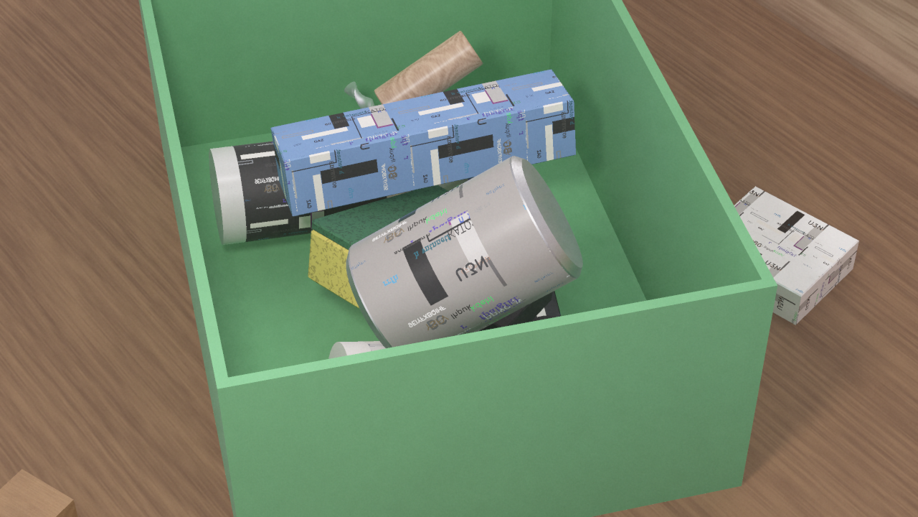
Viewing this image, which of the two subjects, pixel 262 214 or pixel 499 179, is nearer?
pixel 499 179

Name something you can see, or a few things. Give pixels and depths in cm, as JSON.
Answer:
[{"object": "cylinder", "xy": [432, 71], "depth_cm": 111.4}, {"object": "can", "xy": [465, 258], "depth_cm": 88.3}]

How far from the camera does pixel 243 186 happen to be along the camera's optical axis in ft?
3.610

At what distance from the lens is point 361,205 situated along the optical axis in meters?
1.075

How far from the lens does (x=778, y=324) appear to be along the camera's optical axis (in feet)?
3.675

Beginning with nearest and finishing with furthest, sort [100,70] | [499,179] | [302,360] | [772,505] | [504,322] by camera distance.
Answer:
1. [499,179]
2. [504,322]
3. [772,505]
4. [302,360]
5. [100,70]

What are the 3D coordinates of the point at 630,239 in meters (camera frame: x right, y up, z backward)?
(0.116, 0.013, -1.145)

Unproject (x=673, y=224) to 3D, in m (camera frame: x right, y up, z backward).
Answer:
(0.132, 0.021, -1.046)

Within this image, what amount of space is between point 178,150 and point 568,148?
0.827 ft

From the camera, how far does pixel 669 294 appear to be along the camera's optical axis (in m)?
1.079

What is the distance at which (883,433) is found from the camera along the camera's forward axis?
1053 millimetres

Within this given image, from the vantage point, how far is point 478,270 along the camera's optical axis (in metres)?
0.883

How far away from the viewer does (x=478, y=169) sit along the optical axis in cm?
107.3

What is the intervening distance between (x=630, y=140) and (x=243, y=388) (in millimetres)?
360

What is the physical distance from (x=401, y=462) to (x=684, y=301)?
177 millimetres

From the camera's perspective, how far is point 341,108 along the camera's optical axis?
125.9 cm

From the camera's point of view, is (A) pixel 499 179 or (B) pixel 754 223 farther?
(B) pixel 754 223

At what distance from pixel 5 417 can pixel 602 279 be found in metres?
0.398
